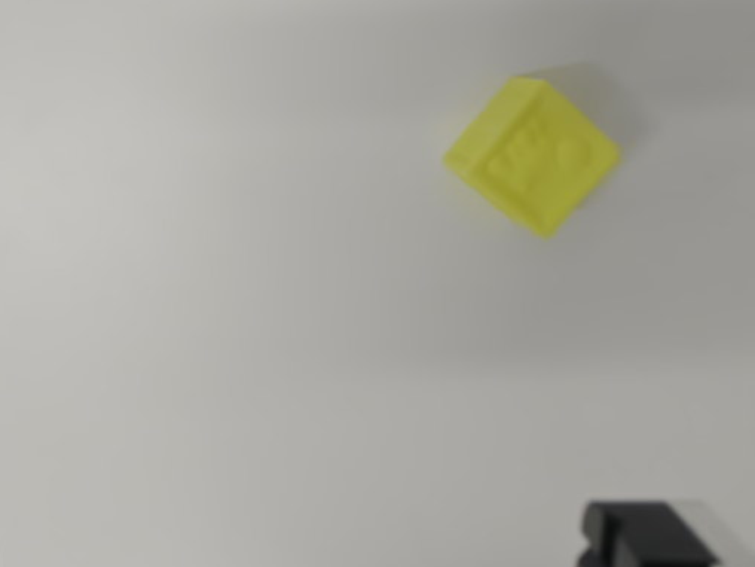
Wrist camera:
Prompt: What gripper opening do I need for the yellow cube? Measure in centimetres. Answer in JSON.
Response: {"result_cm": 6.7}

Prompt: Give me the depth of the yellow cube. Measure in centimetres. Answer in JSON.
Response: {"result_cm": 35.4}

